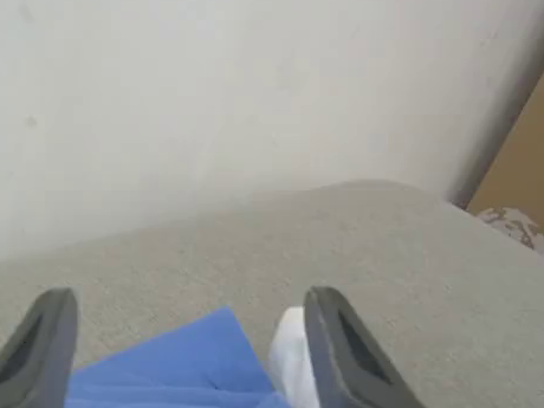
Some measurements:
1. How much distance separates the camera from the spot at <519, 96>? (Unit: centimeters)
about 122.6 cm
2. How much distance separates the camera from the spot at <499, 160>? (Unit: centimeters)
about 108.2 cm
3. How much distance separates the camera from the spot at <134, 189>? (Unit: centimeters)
about 62.1 cm
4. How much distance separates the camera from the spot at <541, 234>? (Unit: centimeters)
about 106.0 cm
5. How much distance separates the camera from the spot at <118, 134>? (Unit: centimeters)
about 56.6 cm
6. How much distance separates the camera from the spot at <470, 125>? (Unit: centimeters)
about 113.8 cm
